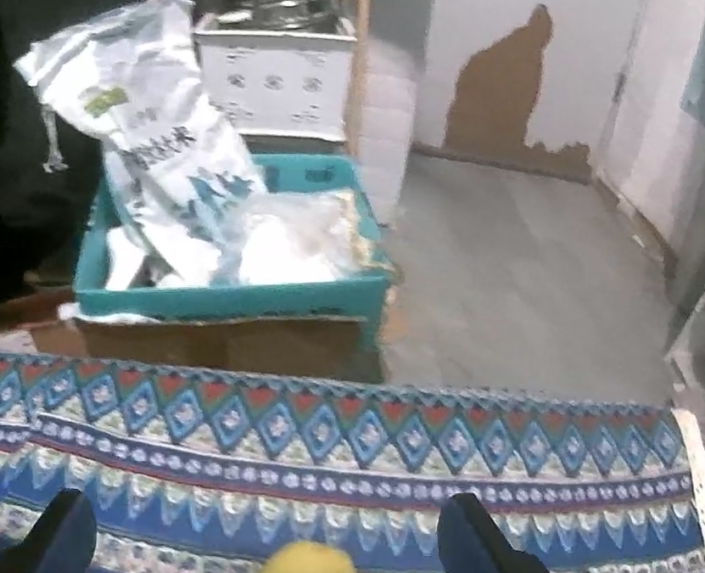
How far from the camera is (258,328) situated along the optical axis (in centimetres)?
58.3

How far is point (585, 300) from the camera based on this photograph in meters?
1.242

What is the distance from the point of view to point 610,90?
61.52 inches

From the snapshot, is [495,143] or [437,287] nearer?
[437,287]

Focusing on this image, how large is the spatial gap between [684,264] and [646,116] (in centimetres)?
54.7

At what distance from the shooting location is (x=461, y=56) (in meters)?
1.497

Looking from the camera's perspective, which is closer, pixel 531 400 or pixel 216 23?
pixel 531 400

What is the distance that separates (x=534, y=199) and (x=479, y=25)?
56.5cm

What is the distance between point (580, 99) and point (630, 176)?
1.003 feet

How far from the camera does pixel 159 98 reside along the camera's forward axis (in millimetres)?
586

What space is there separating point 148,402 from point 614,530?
403 mm

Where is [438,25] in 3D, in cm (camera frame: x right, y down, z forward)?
(28.1, -78.9, 143.3)

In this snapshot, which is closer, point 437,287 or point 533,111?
point 437,287

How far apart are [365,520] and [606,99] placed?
1722mm

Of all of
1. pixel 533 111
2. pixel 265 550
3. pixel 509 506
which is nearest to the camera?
pixel 265 550

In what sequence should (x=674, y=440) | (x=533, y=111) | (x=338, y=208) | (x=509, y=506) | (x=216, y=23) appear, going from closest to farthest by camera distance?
(x=509, y=506), (x=674, y=440), (x=338, y=208), (x=216, y=23), (x=533, y=111)

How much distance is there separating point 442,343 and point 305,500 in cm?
71.7

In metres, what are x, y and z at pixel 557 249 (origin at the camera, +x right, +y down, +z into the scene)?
(0.580, -0.118, 1.400)

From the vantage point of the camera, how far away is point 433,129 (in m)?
1.666

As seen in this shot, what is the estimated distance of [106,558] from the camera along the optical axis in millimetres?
287

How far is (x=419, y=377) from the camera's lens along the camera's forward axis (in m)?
0.965

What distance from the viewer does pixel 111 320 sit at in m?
0.527

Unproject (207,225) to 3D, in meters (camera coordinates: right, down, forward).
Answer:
(-0.166, -0.073, 0.591)
